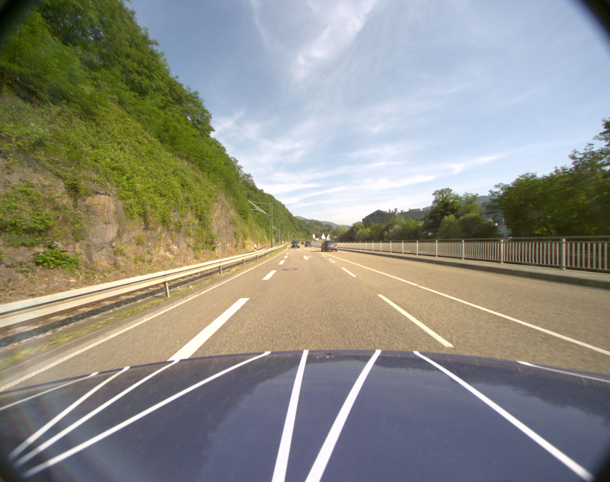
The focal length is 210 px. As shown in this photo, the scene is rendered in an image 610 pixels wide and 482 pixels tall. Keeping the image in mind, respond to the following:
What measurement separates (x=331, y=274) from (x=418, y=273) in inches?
160

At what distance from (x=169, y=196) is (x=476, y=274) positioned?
2144 cm

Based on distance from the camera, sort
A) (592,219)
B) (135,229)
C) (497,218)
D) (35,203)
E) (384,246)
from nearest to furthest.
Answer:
1. (35,203)
2. (135,229)
3. (384,246)
4. (592,219)
5. (497,218)

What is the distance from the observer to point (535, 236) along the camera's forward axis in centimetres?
3744

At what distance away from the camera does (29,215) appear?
760 cm

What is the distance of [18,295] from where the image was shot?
24.6 feet

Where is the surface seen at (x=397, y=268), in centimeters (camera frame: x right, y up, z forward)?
(511, -141, 1198)

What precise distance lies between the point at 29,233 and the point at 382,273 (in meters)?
14.6

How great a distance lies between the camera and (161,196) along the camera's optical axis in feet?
57.6

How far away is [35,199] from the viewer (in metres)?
8.51

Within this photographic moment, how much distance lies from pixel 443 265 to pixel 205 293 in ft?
38.8

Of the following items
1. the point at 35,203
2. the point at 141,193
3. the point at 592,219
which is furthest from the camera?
the point at 592,219

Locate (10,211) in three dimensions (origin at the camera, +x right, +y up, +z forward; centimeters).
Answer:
(-1072, 115, 775)

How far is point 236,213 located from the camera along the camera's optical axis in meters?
41.3

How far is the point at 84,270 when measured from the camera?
391 inches

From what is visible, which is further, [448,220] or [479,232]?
[448,220]

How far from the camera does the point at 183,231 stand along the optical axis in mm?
19681

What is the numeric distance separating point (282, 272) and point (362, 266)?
5102 mm

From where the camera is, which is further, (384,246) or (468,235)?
(468,235)

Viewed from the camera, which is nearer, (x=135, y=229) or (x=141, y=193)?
(x=135, y=229)

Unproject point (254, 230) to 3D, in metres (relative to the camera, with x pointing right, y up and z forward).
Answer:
(-15.81, 3.98, 64.94)

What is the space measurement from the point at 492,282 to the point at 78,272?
17018mm

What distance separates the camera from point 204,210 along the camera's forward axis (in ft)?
75.9
